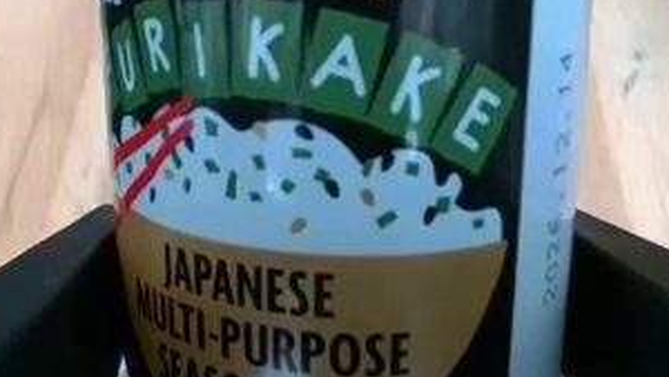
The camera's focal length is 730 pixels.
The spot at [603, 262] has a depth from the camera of 8.9 cm.
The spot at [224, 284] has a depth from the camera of 7.4 cm.
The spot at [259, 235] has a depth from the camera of 7.2 cm.
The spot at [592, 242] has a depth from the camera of 9.4 cm.
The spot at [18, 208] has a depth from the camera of 37.0 cm.
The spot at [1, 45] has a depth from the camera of 43.2 cm.
